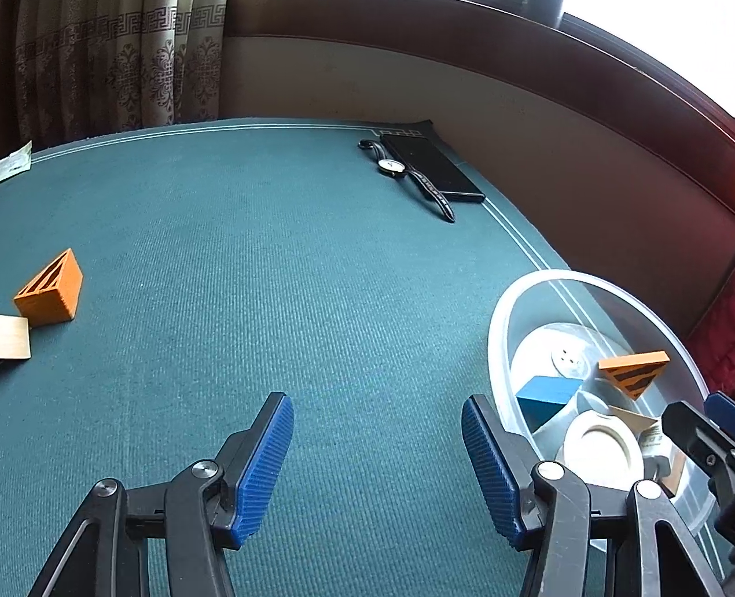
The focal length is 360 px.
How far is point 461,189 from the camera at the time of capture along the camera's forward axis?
0.372m

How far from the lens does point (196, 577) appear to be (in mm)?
42

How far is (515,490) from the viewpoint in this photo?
68mm

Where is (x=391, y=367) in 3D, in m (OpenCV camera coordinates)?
(0.014, 0.040, 0.205)

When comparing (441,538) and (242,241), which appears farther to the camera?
(242,241)

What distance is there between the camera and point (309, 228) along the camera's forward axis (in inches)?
11.21

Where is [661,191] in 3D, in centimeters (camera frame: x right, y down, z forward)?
(47.5, -17.7, 40.9)

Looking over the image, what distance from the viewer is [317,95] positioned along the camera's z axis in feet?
1.837

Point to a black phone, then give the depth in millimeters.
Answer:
(430,166), 401 millimeters

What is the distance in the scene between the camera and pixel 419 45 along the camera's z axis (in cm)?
44.8

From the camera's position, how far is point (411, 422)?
0.595 feet

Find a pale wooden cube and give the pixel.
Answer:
(11, 337)

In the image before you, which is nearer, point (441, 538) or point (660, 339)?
point (441, 538)

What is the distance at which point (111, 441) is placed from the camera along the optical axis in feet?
0.449

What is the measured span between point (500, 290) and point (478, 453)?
0.202m

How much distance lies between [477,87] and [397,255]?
0.372m

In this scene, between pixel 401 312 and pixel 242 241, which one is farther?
pixel 242 241

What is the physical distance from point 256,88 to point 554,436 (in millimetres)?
724

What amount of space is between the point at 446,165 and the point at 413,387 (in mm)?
315
